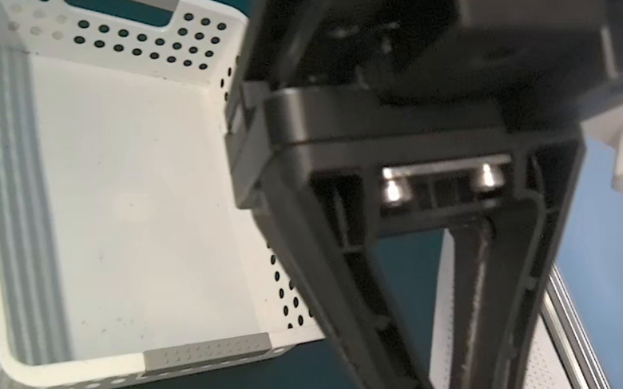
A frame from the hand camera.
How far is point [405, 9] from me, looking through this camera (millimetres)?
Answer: 91mm
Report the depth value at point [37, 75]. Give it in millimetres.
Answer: 498mm
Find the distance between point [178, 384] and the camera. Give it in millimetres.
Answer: 405mm
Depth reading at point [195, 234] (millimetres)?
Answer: 485mm
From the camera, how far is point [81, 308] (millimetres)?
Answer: 405mm
